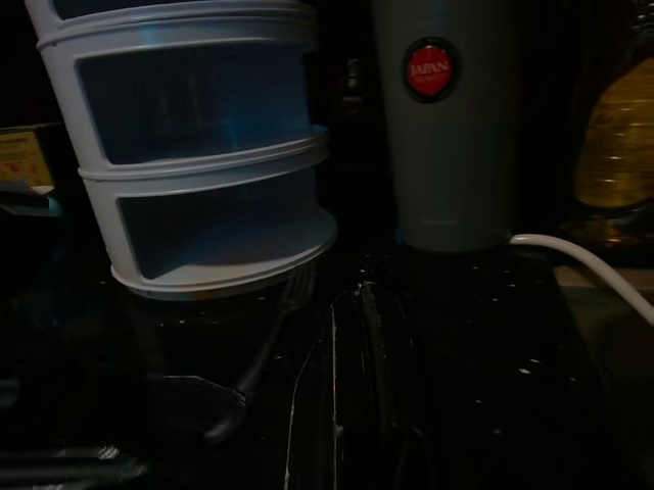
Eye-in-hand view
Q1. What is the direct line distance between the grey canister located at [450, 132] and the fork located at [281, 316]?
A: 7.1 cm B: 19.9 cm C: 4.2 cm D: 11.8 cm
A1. B: 19.9 cm

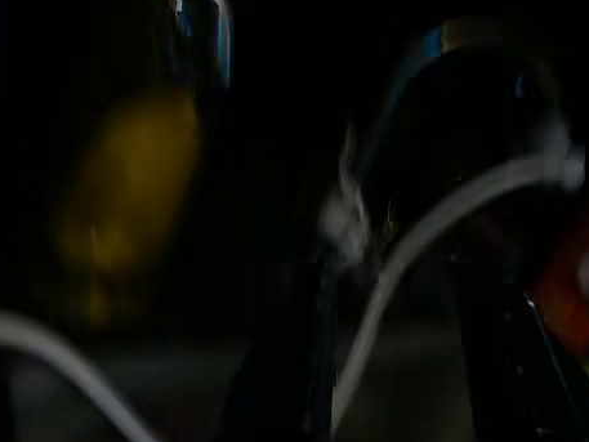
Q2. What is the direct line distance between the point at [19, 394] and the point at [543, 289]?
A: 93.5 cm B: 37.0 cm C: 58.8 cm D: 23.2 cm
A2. C: 58.8 cm

